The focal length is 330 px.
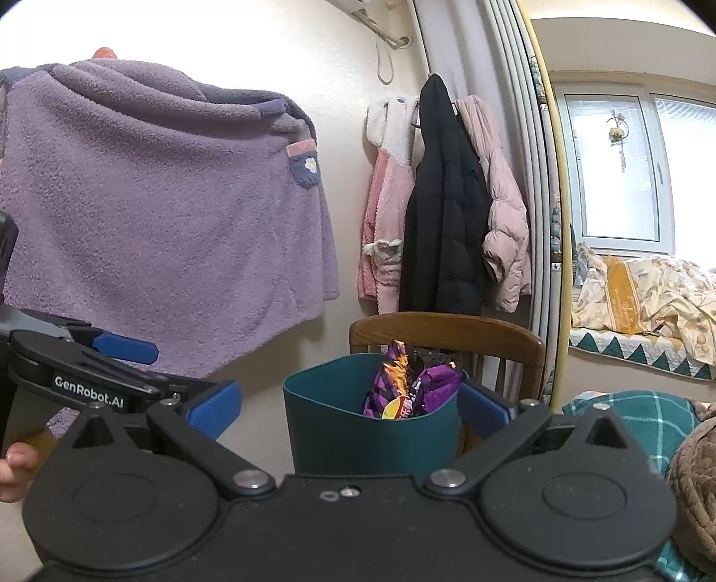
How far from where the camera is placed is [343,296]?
1330 mm

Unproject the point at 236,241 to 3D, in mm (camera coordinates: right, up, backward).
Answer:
(-278, 149, -764)

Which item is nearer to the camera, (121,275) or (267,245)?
(121,275)

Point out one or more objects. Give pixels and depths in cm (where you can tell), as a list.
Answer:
- bin (345, 430): 35.0 cm
- chip bag (403, 385)

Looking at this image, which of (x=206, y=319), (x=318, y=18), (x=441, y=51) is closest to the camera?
(x=206, y=319)

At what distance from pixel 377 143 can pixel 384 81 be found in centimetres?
51.6

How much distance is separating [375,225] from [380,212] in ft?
0.189

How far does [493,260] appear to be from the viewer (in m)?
1.099

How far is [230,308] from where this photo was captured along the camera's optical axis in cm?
75.4

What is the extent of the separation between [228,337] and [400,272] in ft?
2.545

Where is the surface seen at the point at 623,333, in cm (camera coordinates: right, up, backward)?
(124.5, -13.9, -114.2)

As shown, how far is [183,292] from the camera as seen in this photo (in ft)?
2.130

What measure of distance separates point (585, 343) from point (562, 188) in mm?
693

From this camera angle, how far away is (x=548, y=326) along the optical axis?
1.233 m

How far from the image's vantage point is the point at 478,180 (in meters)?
1.109

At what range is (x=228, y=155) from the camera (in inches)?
27.76

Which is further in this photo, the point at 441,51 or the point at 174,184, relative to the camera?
the point at 441,51

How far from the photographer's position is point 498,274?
1114mm
